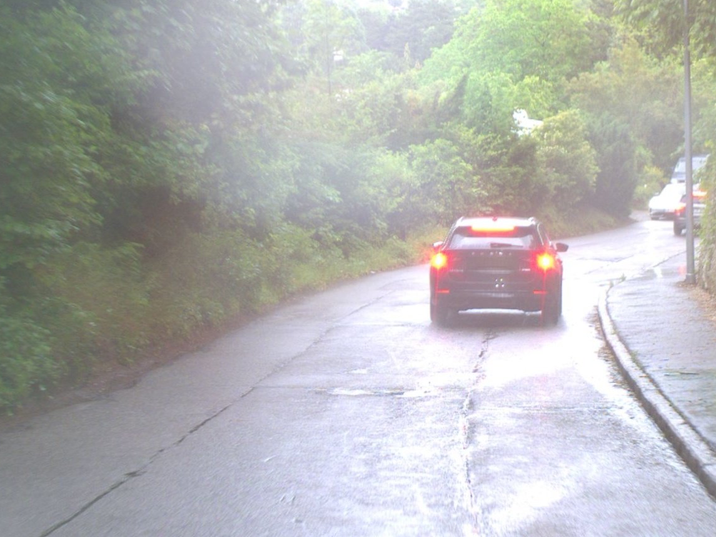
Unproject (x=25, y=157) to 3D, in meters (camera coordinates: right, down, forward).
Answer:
(-2.62, -0.86, 16.98)

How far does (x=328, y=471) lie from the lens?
1278 centimetres

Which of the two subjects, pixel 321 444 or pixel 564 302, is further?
pixel 564 302

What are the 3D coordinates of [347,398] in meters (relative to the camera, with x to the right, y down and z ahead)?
(-0.08, 1.08, 17.97)

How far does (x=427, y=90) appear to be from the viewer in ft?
209

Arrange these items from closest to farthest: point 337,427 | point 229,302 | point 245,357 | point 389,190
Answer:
point 337,427
point 245,357
point 229,302
point 389,190

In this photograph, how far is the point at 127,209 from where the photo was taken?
23.5 meters

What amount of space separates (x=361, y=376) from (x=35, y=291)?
10.8 feet

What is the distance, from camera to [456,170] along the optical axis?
56.4m

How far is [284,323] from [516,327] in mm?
3194

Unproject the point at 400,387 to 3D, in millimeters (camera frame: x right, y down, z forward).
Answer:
(372, 1046, 18887)

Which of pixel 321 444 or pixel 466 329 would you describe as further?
pixel 466 329

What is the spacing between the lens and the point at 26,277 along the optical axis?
1881 centimetres

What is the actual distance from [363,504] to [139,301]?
11.0 metres

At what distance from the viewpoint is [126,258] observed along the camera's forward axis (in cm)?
2203

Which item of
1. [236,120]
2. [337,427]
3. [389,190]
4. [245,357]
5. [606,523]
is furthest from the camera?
[389,190]

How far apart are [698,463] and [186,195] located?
46.1 ft

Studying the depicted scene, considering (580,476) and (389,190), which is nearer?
(580,476)

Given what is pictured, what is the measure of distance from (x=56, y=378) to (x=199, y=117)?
857 cm

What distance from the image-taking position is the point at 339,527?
10.8 meters

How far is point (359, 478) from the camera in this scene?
41.1ft

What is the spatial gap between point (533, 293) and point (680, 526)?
1705 cm

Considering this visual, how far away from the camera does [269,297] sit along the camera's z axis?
32.2 m
